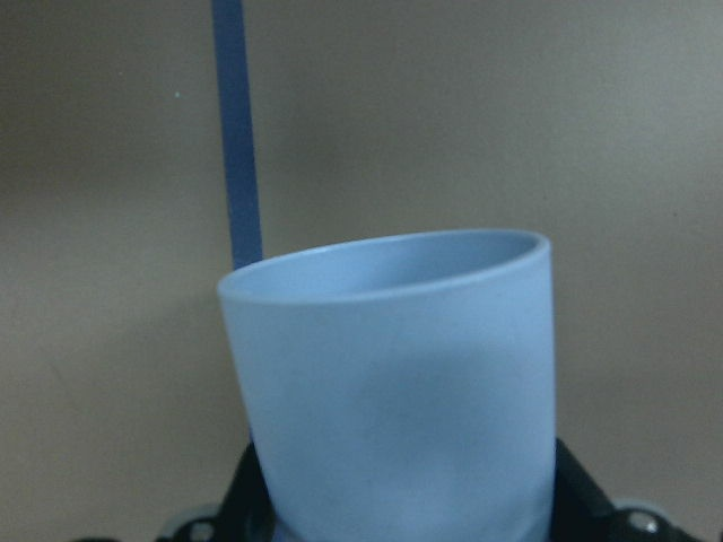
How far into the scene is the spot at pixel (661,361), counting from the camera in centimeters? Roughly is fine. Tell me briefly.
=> 20cm.
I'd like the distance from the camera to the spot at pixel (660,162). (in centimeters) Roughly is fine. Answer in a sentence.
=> That's 20cm.
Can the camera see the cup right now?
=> Yes
